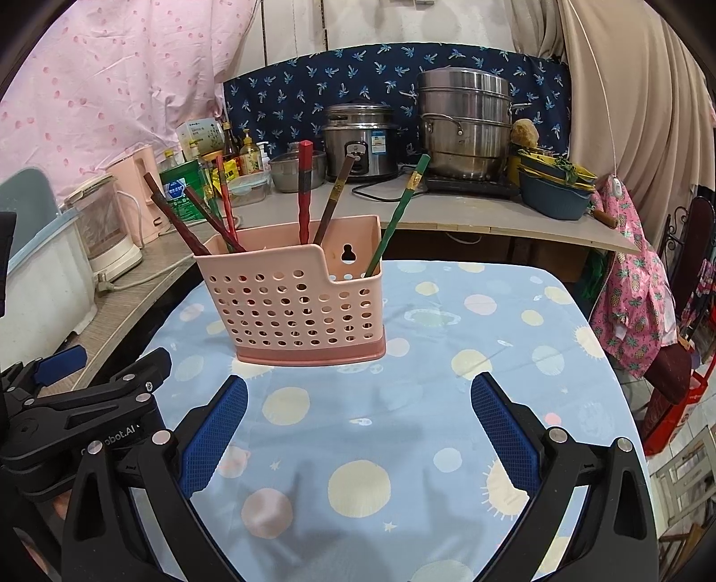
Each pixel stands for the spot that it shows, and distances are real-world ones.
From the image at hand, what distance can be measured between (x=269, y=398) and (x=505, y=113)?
32.20 inches

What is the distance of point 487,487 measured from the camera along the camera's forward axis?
0.17m

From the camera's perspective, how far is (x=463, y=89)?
50.7cm

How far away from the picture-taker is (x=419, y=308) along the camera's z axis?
373 millimetres

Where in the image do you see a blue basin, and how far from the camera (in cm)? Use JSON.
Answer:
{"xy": [555, 191], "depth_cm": 51.9}

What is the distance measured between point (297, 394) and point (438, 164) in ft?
2.27

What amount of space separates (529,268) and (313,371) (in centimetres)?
41.0

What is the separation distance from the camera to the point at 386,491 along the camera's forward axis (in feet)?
0.62

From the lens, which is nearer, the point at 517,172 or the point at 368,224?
the point at 368,224

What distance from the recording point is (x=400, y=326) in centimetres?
34.9

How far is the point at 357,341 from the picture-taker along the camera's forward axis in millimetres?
296

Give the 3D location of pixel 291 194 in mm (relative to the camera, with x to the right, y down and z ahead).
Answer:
(-207, -323, 784)

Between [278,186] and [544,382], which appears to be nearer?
[544,382]

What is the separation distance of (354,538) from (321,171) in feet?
2.90

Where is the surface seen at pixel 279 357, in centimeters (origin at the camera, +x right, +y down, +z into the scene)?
(-9.3, 6.5, 30.8)

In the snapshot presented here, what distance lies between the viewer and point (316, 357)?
304 millimetres

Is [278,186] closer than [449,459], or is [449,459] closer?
[449,459]

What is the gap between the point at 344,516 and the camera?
6.78 inches
